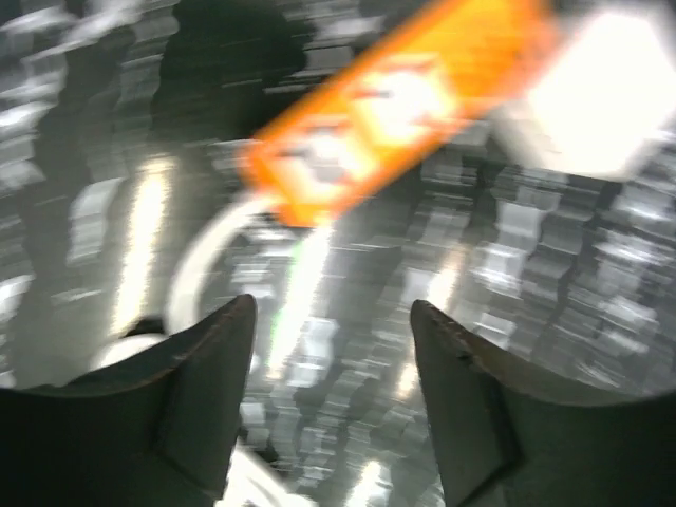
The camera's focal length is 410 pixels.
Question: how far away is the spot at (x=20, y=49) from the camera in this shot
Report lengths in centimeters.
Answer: about 18.7 cm

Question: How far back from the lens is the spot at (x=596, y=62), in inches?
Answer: about 7.5 in

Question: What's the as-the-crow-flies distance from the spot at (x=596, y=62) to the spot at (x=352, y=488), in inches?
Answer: about 12.3 in

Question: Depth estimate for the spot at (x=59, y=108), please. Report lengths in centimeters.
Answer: about 19.7 cm

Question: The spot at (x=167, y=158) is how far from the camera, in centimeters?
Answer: about 21.4 cm

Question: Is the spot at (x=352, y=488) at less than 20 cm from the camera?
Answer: no

